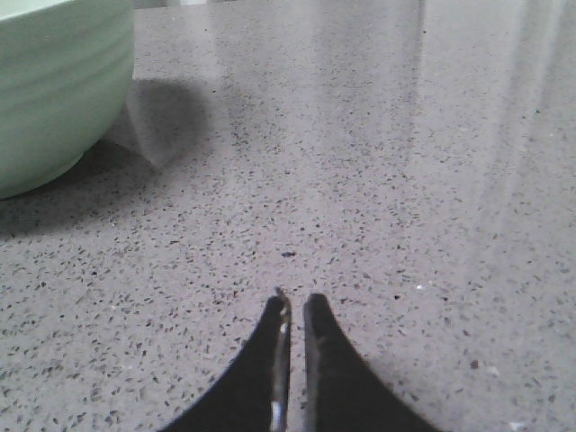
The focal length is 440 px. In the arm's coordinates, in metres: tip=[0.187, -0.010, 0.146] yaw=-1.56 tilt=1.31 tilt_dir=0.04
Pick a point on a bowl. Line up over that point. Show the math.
Bowl: at (67, 49)
Going straight down, the gripper lands at: (306, 402)
Gap right in the image: about -0.091 m
Gap up in the image: about 0.120 m
Image right, in the arm's axes = (cos(yaw), sin(yaw)) = (cos(-1.56), sin(-1.56)) = (0.011, -1.000)
Image up, in the arm's axes = (-sin(yaw), cos(yaw)) = (1.000, 0.011)
Move = gap right * image right + gap up * image up = -0.091 * (0.011, -1.000) + 0.120 * (1.000, 0.011) = (0.119, 0.092) m
New position = tip + move = (0.187, -0.010) + (0.119, 0.092) = (0.306, 0.082) m
Length of the move = sqrt(0.119^2 + 0.092^2) = 0.150 m
Already lined up (within 0.02 m)? 0.150 >= 0.02, so no
